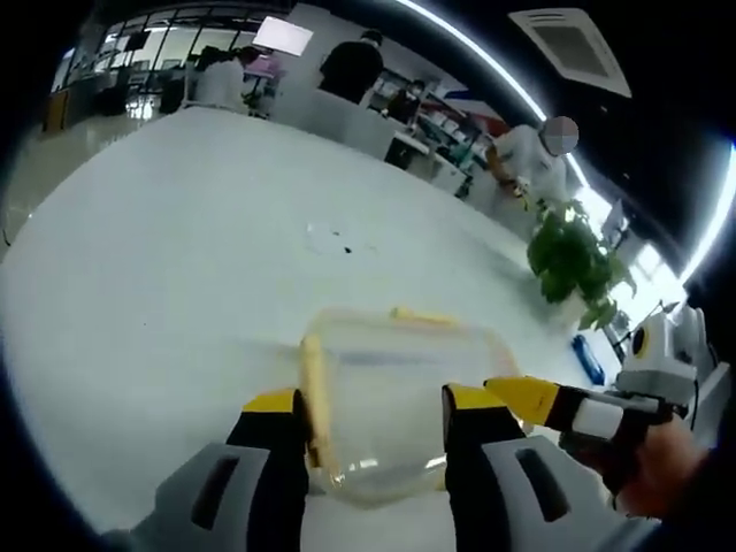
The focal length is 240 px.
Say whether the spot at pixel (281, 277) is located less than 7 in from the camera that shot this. Nope.
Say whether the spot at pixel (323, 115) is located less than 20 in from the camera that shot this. Nope.
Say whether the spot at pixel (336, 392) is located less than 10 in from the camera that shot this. Yep.
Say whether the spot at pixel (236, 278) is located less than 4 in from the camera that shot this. Nope.
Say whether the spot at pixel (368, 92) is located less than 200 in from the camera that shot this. Yep.
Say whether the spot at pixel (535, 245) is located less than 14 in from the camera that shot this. Nope.
